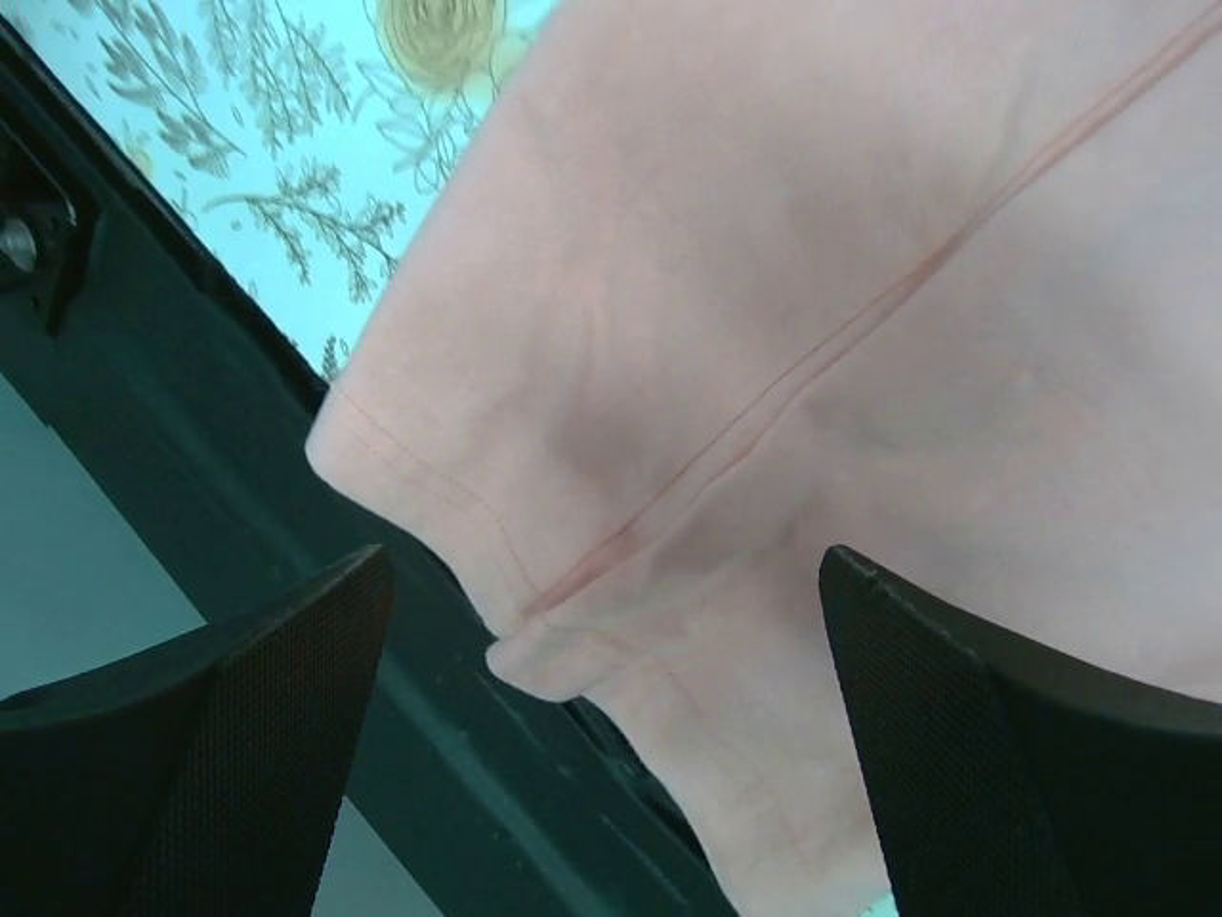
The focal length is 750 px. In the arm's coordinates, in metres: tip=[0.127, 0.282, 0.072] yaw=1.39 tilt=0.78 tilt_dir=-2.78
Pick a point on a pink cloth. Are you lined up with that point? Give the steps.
Pink cloth: at (774, 281)
Spot straight below the gripper: (699, 501)
Error right in the image: about 0.018 m
Error up in the image: about 0.055 m
Image right, in the arm's axes = (cos(yaw), sin(yaw)) = (cos(1.39), sin(1.39)) = (0.180, 0.984)
Image up, in the arm's axes = (-sin(yaw), cos(yaw)) = (-0.984, 0.180)
Move = error right * image right + error up * image up = 0.018 * (0.180, 0.984) + 0.055 * (-0.984, 0.180) = (-0.051, 0.028) m
New position = tip + move = (0.127, 0.282) + (-0.051, 0.028) = (0.076, 0.310) m
Length of the move = sqrt((-0.051)^2 + 0.028^2) = 0.058 m
Lined up (within 0.02 m)? 0.058 >= 0.02, so no
